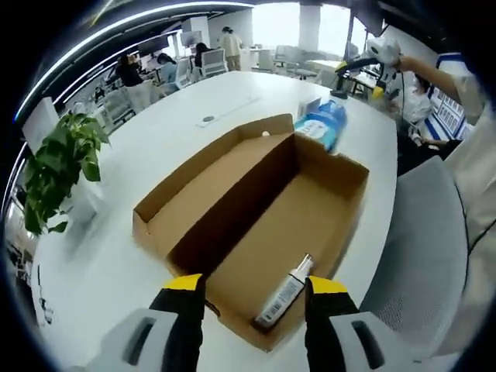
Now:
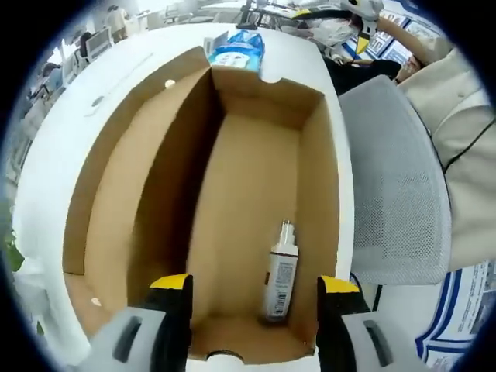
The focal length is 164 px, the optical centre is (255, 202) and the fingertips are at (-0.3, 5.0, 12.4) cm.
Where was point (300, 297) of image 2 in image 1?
[291, 313]
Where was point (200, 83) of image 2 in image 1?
[283, 144]
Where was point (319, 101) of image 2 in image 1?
[365, 177]
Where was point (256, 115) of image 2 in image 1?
[318, 178]
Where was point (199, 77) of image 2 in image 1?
[283, 139]
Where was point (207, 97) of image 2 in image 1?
[287, 154]
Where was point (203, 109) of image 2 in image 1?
[281, 163]
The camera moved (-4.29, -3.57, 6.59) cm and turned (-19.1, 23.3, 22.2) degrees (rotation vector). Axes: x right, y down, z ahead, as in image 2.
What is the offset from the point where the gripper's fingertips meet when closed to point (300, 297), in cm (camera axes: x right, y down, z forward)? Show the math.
In image 1: (291, 313)
Lens distortion: large, but it mostly cancels out here
Without the rotation = (291, 313) rotated by (19.1, -23.3, -22.2) degrees = (247, 238)
Disparity in y = 238 − 297 = -59 px
Pixels from centre = 238 − 202 = 36 px
Depth = (focal length × move down − pixels from centre × move ahead) ÷ disparity = (164 × (-3.57) − 36 × 6.59) ÷ (-59) = (-585.48 − 237.24) ÷ (-59) = -822.72 ÷ (-59) = 13.9 cm
Right of the camera ≈ 4.5 cm
Down from the camera ≈ 9.5 cm
Offset = (right, down, depth) − fingertips = (4.5, 9.5, 13.9) − (-0.3, 5.0, 12.4) = (4.8, 4.5, 1.5) cm
Between the fingers? no
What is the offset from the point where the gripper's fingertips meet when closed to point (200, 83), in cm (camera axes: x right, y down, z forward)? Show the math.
In image 1: (283, 144)
Lens distortion: too large to triangulate
Depth ≈ 13.9 cm
Right of the camera ≈ -6.2 cm
Down from the camera ≈ -13.3 cm
Offset = (right, down, depth) − fingertips = (-6.2, -13.3, 13.9) − (-0.3, 5.0, 12.4) = (-5.9, -18.3, 1.5) cm
Between the fingers? no
